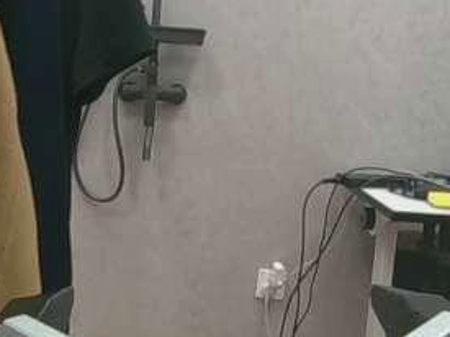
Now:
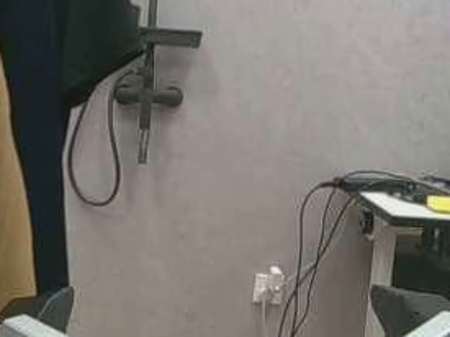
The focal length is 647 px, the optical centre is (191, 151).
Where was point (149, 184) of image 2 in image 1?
[153, 180]
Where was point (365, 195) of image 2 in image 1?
[367, 191]
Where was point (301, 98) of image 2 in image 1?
[304, 96]
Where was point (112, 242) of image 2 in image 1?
[116, 238]
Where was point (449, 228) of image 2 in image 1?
[449, 223]
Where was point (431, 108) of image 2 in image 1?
[432, 106]
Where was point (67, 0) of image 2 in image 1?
[72, 1]
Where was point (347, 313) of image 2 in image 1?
[349, 308]
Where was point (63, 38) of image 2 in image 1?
[68, 37]
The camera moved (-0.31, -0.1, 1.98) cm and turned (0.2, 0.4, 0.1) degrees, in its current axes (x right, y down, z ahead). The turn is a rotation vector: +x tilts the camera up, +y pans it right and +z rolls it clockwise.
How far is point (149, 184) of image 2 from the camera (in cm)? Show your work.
Same point in image 1: (153, 180)
Lens distortion: small
Without the rotation = (153, 180) rotated by (-0.2, -0.4, -0.1) degrees = (149, 182)
Disparity in y = 182 − 184 = -2 px, too small to triangulate
Depth ≈ 189.3 cm
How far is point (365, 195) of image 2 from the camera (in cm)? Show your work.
Same point in image 1: (367, 191)
Lens distortion: small
Without the rotation = (367, 191) rotated by (-0.2, -0.4, -0.1) degrees = (362, 193)
Disparity in x = 362 − 365 = -3 px, too small to triangulate
Depth ≈ 157.9 cm
